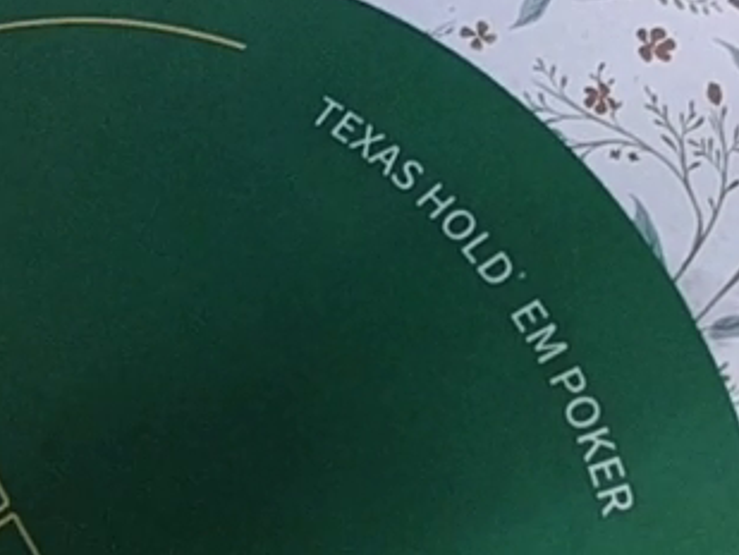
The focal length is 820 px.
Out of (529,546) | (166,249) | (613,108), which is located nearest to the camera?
(529,546)

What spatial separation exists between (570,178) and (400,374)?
0.288 feet

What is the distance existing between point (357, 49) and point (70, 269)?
123 millimetres

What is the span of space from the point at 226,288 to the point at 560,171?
0.382 feet

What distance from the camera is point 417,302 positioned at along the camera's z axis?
25.1cm

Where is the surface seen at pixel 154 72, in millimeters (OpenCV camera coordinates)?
(-77, -71, 275)

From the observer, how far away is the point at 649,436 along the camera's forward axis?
0.783 ft

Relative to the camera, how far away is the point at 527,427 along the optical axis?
0.785 feet

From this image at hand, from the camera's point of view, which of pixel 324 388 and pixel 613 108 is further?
pixel 613 108

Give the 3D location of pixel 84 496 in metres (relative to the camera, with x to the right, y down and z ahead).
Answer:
(-0.087, 0.065, 0.231)

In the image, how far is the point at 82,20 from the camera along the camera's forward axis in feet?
0.927

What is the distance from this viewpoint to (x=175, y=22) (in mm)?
282

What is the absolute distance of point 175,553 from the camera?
0.742 ft

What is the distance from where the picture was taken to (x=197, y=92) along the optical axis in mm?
273

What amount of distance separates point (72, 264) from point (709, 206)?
215mm

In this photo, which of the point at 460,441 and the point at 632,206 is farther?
the point at 632,206

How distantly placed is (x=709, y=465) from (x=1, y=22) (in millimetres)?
297

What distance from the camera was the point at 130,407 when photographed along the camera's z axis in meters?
0.239

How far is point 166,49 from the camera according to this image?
27.9 centimetres

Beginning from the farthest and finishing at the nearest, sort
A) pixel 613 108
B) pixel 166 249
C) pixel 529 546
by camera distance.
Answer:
pixel 613 108
pixel 166 249
pixel 529 546

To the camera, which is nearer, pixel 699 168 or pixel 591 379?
pixel 591 379

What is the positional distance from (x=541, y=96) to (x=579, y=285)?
71 millimetres

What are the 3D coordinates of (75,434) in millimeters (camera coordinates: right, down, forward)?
(-90, 48, 236)
